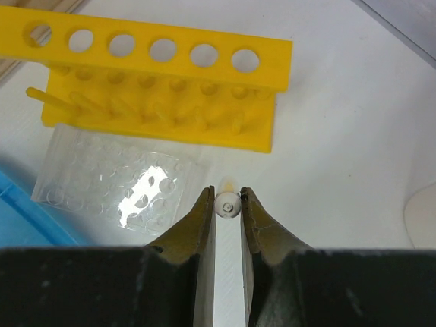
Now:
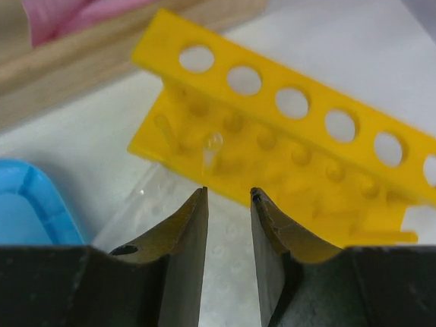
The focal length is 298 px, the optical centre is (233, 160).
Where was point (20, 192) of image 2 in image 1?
out of view
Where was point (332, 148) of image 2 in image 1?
[158, 68]
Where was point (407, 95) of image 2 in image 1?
[262, 0]
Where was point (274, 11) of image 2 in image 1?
out of view
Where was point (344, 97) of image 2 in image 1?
[159, 26]
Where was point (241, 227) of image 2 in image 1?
[150, 153]
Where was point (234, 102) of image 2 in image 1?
[76, 59]
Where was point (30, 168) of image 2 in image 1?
out of view
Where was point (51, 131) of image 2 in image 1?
out of view
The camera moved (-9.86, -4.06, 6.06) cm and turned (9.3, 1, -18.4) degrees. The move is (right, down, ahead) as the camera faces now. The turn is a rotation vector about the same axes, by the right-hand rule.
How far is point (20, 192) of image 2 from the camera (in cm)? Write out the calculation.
In image 1: out of view, so can't triangulate
Estimated depth ≈ 22.7 cm
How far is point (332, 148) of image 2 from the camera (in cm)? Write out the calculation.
In image 1: (158, 68)
Lens distortion: small
With the camera's turn undone = (158, 68) rotated by (-9.3, -1, 18.4) degrees = (180, 99)
Parallax in x = 180 - 332 = -152 px
Pixels from centre = 180 - 233 = -53 px
Depth = (focal length × move right - pixels from centre × move ahead) / parallax = (298 × (-9.86) - (-53) × 6.06) / (-152) = (-2938.28 - (-321.18)) / (-152) = -2617.1 / (-152) = 17.2 cm
